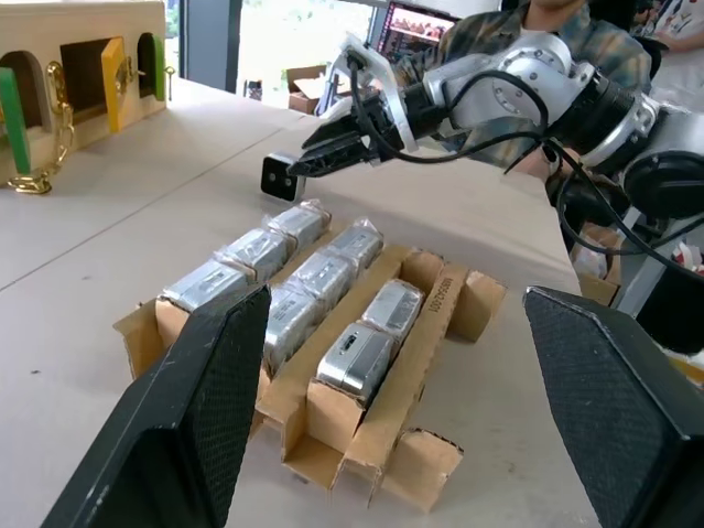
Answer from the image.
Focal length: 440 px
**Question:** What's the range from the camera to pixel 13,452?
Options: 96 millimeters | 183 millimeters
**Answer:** 183 millimeters

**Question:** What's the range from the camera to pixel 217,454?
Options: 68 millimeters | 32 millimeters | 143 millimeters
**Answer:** 68 millimeters

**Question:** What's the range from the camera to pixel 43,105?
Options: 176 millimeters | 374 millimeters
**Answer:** 374 millimeters

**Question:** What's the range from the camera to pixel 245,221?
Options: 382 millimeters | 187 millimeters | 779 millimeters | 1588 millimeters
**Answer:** 382 millimeters

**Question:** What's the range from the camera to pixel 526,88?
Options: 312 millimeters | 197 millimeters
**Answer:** 312 millimeters

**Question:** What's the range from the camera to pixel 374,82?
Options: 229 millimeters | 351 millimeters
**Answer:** 351 millimeters

